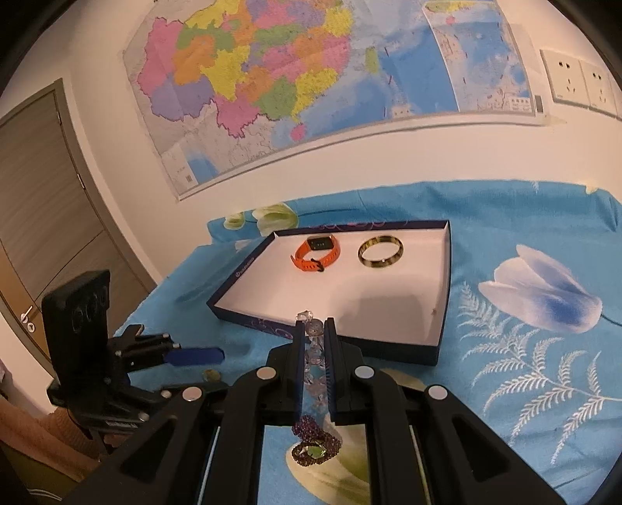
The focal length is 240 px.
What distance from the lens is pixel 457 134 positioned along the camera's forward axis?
0.270 metres

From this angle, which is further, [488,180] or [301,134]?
[301,134]

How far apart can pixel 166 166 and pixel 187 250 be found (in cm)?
36.9

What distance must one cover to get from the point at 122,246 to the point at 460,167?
5.036 feet

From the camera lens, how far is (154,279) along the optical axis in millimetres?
1242

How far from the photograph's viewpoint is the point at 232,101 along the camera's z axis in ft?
1.246

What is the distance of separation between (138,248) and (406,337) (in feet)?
4.850

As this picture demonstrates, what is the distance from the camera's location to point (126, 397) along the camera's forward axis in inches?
4.45

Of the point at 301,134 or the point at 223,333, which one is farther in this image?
the point at 301,134

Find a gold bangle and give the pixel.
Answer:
[380, 252]

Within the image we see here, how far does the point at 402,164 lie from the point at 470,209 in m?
0.134

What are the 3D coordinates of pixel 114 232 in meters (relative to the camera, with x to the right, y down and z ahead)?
(-1.134, -0.207, 1.008)

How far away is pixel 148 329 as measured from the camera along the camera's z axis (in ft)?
1.232

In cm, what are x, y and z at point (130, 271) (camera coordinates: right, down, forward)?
(-107.3, 1.4, 110.5)

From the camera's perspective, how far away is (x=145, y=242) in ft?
3.555

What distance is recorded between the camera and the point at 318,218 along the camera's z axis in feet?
1.504

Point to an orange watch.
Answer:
(317,254)

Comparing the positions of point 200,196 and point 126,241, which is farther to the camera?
point 126,241

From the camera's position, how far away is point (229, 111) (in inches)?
15.73
